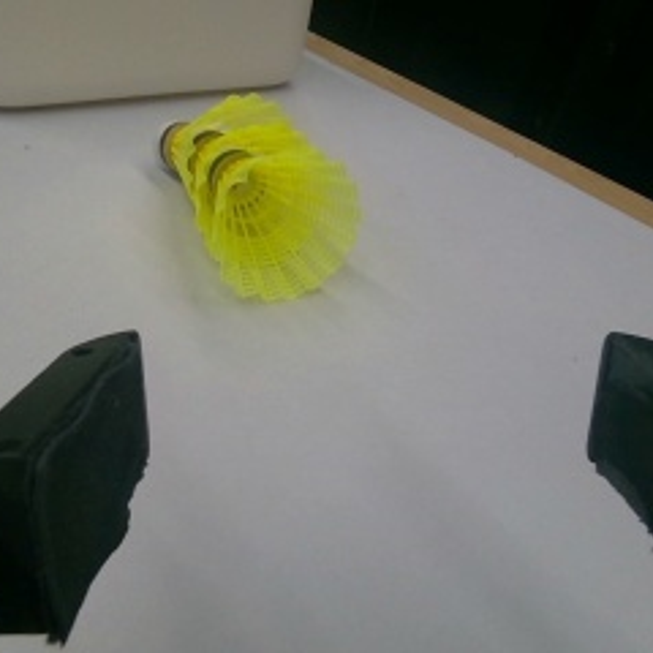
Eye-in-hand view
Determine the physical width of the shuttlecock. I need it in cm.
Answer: 6.3 cm
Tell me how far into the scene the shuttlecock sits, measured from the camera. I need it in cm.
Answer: 25.3 cm
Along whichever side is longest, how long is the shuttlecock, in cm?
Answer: 9.5 cm
